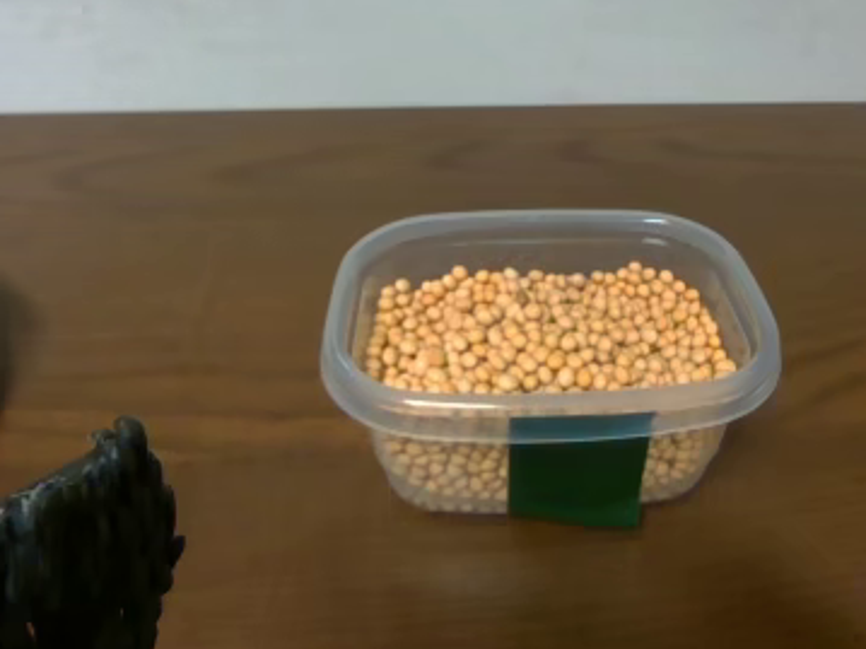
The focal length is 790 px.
Is the dark green label positioned to the right of the end effector? Yes.
Does 20 cm of forward motion overshoot the dark green label, in terms of where the gripper's fingertips end up? Yes.
